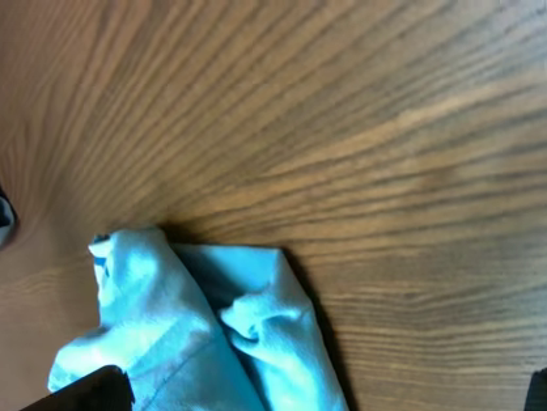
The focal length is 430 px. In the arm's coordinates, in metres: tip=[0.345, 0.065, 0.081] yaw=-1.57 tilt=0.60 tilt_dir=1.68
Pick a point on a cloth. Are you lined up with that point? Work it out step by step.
Cloth: at (208, 333)
Spot straight below the gripper: (464, 233)
Gap right in the picture ≈ -0.108 m
Gap up in the picture ≈ -0.073 m
Picture right, in the arm's axes = (cos(yaw), sin(yaw)) = (cos(-1.57), sin(-1.57)) = (0.001, -1.000)
Picture up, in the arm's axes = (-sin(yaw), cos(yaw)) = (1.000, 0.001)
Move = gap right · picture right + gap up · picture up = -0.108 · (0.001, -1.000) + (-0.073) · (1.000, 0.001) = (-0.073, 0.108) m
New position = tip + move = (0.345, 0.065) + (-0.073, 0.108) = (0.272, 0.173) m
Length of the move = √((-0.073)² + 0.108²) = 0.130 m
Lined up (within 0.02 m)? 0.130 ≥ 0.02, so no
